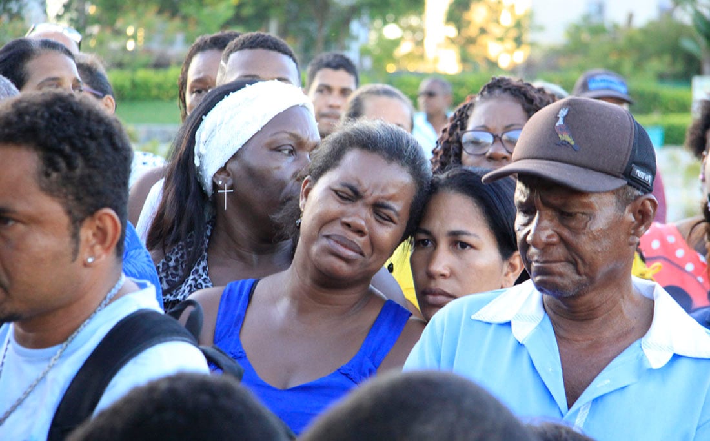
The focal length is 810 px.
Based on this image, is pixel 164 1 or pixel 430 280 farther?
pixel 164 1

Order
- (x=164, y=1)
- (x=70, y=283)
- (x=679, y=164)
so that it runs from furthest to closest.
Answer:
(x=164, y=1) > (x=679, y=164) > (x=70, y=283)

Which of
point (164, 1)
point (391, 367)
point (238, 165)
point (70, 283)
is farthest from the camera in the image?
point (164, 1)

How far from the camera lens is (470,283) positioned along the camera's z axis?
3148 millimetres

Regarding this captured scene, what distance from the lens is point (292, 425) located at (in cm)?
261

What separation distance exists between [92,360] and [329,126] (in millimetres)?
5576

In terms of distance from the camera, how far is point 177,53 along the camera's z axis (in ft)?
86.1

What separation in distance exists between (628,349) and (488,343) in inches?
15.8

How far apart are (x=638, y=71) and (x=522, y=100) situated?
1261 inches

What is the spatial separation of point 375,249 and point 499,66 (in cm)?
3851

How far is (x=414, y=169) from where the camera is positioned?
3.05m

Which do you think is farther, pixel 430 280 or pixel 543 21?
pixel 543 21

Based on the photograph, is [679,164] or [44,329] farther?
[679,164]

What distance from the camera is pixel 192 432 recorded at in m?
1.11

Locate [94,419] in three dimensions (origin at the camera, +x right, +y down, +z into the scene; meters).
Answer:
(-0.37, 0.28, 1.15)

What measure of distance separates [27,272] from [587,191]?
59.7 inches

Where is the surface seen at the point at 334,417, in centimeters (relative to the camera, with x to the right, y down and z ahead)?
(-3, 25, 103)

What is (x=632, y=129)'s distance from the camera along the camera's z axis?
2.42 metres

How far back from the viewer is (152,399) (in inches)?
44.6

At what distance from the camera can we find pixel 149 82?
22.8 meters

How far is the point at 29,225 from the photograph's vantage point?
1.86m

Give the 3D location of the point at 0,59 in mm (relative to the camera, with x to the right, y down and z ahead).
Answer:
(-1892, -859, 4297)

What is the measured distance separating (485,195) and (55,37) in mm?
3617
